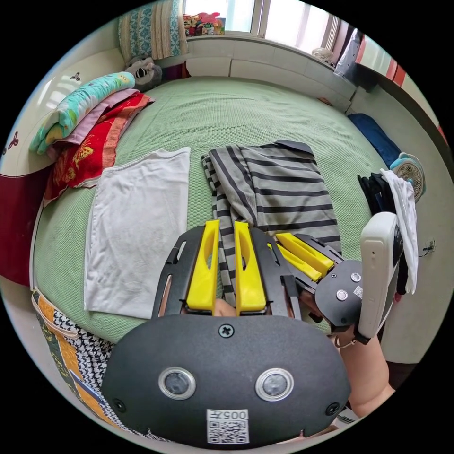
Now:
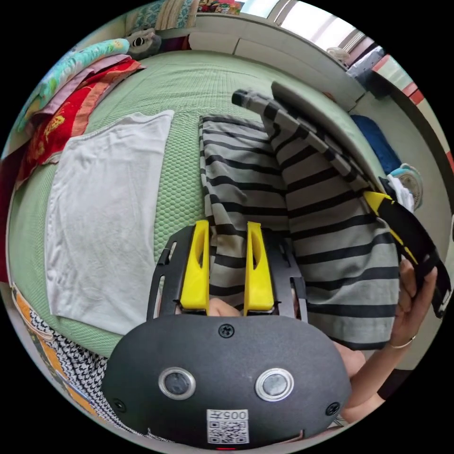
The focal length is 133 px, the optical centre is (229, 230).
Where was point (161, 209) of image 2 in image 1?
[190, 222]
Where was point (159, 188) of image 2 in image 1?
[188, 208]
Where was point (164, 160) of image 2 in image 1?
[189, 187]
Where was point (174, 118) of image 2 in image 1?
[191, 153]
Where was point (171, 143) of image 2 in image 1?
[192, 174]
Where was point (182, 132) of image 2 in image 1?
[199, 165]
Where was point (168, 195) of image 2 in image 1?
[195, 212]
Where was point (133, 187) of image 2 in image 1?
[169, 207]
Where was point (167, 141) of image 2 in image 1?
[189, 173]
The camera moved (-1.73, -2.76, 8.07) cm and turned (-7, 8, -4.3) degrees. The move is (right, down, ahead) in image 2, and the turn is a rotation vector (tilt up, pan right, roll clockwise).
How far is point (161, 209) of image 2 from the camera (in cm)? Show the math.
Same point in image 1: (190, 222)
Lens distortion: too large to triangulate
Estimated depth ~ 17.8 cm
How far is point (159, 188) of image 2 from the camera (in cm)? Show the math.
Same point in image 1: (188, 208)
Lens distortion: too large to triangulate
Estimated depth ~ 18.1 cm
